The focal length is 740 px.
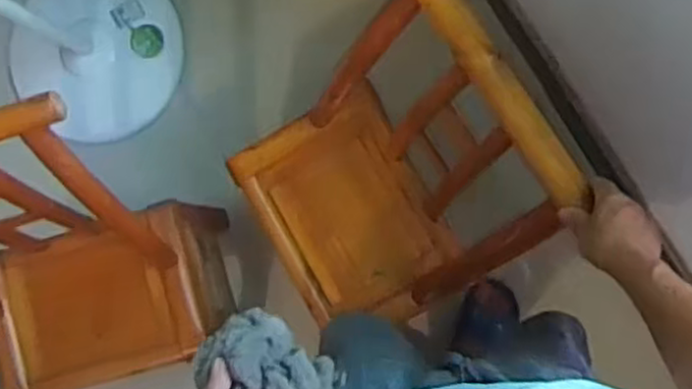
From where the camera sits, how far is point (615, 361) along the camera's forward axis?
4.000 ft

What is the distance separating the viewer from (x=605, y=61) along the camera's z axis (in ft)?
3.938

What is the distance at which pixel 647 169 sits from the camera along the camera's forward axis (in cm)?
121.0

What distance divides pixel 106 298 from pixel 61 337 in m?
0.095

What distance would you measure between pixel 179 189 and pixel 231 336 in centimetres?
96.4

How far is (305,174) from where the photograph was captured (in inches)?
45.90

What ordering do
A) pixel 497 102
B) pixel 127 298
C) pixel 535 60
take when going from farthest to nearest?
pixel 535 60 > pixel 127 298 > pixel 497 102

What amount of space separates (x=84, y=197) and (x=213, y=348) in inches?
18.28

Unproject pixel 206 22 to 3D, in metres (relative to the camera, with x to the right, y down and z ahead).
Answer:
(-0.289, -0.358, 1.540)

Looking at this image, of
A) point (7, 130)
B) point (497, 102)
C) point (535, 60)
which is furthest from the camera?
point (535, 60)

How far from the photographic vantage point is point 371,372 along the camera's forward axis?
0.796m

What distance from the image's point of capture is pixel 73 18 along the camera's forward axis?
150.5cm

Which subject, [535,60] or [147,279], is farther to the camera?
[535,60]

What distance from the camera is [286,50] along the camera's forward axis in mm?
1537

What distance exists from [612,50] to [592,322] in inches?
18.03

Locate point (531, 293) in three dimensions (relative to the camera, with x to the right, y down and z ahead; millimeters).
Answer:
(337, 180, 1333)

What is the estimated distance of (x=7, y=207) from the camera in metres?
1.041

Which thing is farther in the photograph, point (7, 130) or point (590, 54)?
point (590, 54)

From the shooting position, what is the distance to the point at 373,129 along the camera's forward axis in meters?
1.147

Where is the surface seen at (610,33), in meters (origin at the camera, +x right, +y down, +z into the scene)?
(0.421, -0.255, 1.173)

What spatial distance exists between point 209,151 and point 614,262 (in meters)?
1.044

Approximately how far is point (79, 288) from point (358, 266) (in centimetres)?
43.3
